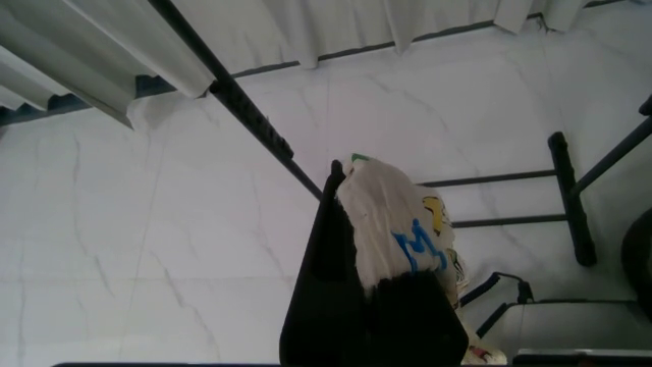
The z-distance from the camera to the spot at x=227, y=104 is 0.56 m.
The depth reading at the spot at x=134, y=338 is 1.24 m.
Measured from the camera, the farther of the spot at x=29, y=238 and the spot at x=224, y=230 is the spot at x=29, y=238.
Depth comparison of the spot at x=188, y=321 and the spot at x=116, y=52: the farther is the spot at x=116, y=52.
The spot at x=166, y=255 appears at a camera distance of 1.34 m.
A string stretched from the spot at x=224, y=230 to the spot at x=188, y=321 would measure 0.35 m.
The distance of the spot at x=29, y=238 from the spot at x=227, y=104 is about 1.69 m.
